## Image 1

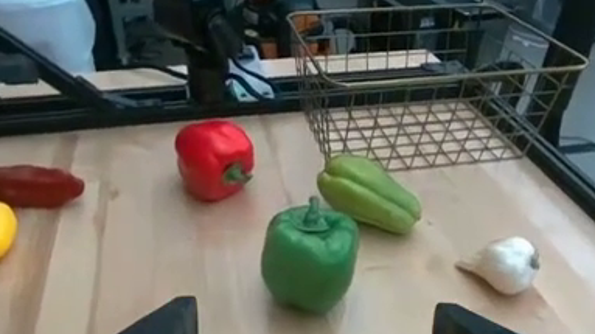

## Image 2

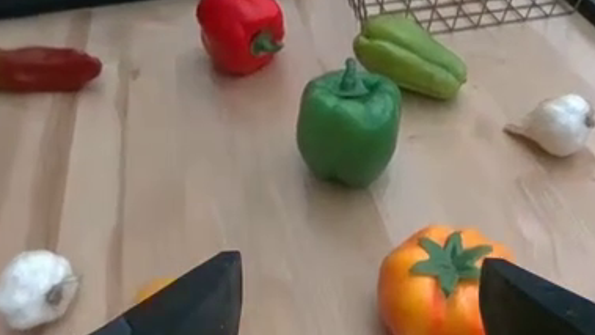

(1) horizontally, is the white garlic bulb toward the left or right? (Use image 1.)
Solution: right
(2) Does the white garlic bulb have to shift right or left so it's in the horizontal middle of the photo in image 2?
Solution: left
